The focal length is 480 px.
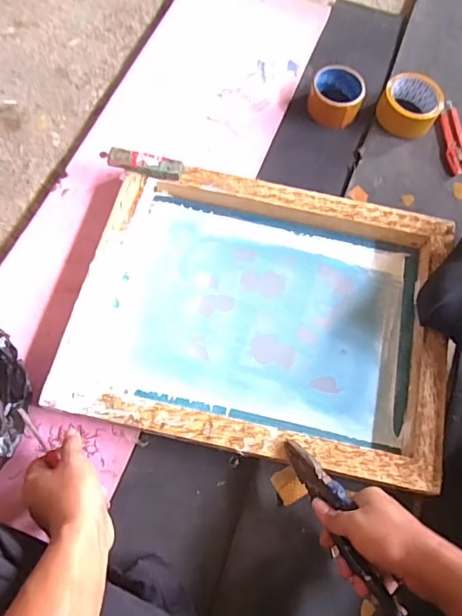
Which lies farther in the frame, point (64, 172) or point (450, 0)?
point (450, 0)

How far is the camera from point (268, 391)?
2.020 feet

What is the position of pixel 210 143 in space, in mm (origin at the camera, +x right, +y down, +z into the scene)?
(-32, -256, 747)

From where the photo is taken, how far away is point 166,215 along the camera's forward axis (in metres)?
0.690

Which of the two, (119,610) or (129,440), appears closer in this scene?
(119,610)

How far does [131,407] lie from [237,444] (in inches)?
5.16

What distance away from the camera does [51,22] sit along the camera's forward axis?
2.767ft

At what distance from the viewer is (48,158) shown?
2.435 ft

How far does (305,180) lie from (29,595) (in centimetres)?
61.9

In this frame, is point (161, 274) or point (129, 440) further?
point (161, 274)

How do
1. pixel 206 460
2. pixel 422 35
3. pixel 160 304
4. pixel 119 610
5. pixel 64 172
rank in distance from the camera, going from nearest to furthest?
pixel 119 610
pixel 206 460
pixel 160 304
pixel 64 172
pixel 422 35

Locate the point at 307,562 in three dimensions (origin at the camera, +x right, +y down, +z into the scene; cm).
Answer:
(8.7, 29.0, 54.5)

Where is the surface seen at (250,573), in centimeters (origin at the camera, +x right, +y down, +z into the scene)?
(2.1, 29.6, 53.3)

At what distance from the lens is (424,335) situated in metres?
0.611

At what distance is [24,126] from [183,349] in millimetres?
452

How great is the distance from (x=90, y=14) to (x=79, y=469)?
31.02 inches

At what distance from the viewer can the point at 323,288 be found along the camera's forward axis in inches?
26.16

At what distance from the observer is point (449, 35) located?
85.1 cm

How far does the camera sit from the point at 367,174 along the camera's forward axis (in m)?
0.744

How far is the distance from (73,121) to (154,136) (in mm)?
140

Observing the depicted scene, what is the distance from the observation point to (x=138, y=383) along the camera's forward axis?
23.67 inches

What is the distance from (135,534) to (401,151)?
0.672 m

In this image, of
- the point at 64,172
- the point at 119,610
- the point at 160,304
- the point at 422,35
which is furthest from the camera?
the point at 422,35
